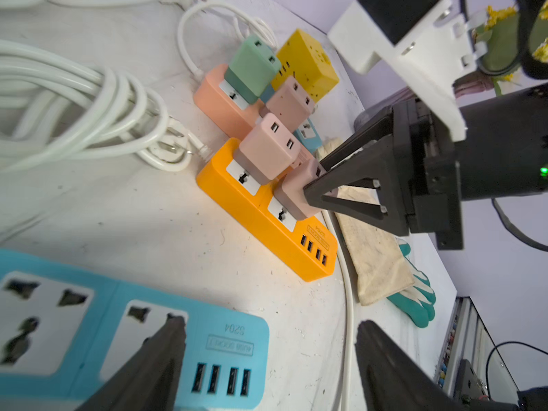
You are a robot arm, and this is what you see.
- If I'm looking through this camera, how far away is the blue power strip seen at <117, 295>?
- approximately 12.3cm
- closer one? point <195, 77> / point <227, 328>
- point <227, 328>
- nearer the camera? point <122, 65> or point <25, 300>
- point <25, 300>
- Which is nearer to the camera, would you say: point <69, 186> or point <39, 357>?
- point <39, 357>
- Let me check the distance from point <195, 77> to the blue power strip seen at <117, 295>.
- approximately 22.3cm
